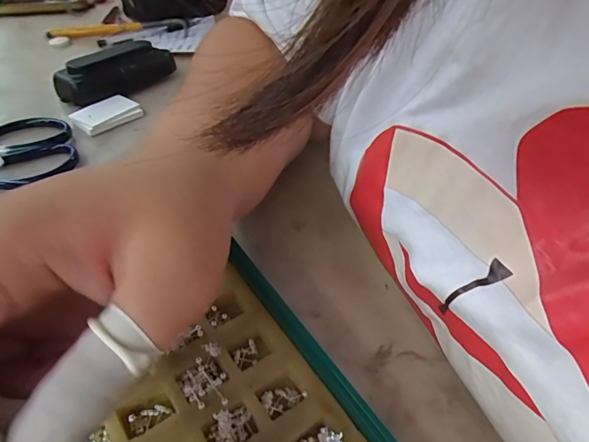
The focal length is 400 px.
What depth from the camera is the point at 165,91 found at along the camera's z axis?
1.296 ft

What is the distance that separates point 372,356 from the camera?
213 millimetres

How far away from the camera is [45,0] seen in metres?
0.502

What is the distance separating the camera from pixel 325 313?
9.00 inches

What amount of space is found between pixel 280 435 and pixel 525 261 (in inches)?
4.71

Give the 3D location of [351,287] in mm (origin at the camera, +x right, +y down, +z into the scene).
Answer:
(34, 40, 243)

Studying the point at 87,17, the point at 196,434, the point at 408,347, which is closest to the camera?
the point at 196,434

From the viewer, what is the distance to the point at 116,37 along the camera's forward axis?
45.2 cm

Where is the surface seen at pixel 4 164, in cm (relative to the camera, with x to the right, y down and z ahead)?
(-20.7, -4.0, 28.9)

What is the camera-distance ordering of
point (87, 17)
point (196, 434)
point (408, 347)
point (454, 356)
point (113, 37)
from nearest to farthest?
point (196, 434) → point (454, 356) → point (408, 347) → point (113, 37) → point (87, 17)

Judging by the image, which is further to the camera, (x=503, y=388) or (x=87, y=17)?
(x=87, y=17)

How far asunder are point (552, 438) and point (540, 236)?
0.073m

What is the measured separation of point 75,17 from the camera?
49.1cm

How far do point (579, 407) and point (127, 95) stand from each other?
0.383m

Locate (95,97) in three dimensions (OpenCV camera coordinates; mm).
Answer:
(-172, -106, 349)

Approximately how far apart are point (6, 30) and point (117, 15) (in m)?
0.118

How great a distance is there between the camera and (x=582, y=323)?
13.3 centimetres

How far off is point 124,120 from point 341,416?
0.952 ft

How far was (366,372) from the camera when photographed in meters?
0.206

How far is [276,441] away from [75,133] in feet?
0.913

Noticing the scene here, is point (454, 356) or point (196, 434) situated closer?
point (196, 434)

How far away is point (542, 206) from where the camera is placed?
15.9 cm

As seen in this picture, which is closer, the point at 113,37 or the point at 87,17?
the point at 113,37
